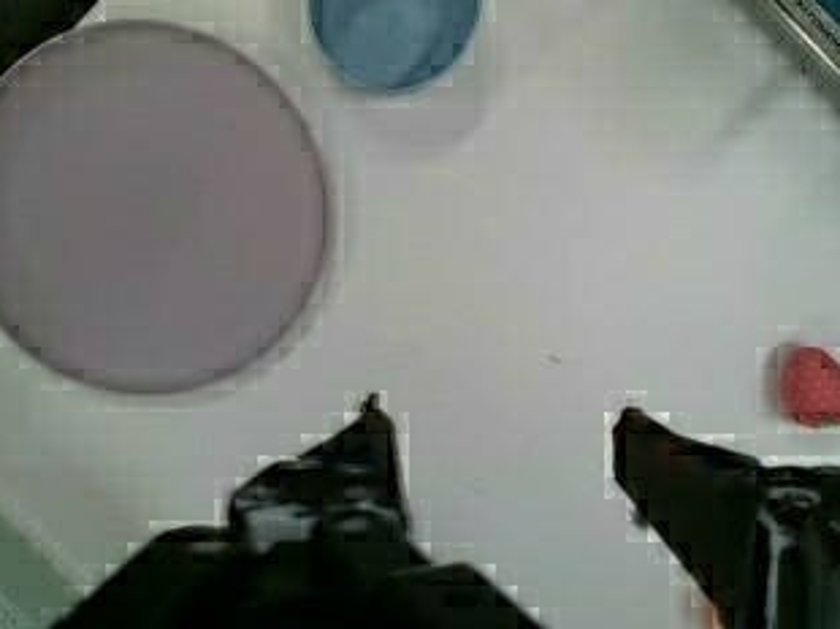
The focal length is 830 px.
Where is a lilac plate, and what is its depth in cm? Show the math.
Position in the image: (136, 204)
Edge pixels: (142, 20), (142, 391)
Size in the image = 391 - 20 = 371 px
Physical size: about 22.5 cm
Distance from the camera = focal length * physical size / size in the image = 830 * 22.5 / 371 = 50.3 cm
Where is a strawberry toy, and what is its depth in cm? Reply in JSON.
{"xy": [816, 386], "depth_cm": 53.7}
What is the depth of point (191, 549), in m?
0.102
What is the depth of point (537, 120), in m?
0.553
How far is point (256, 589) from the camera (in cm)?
10.4
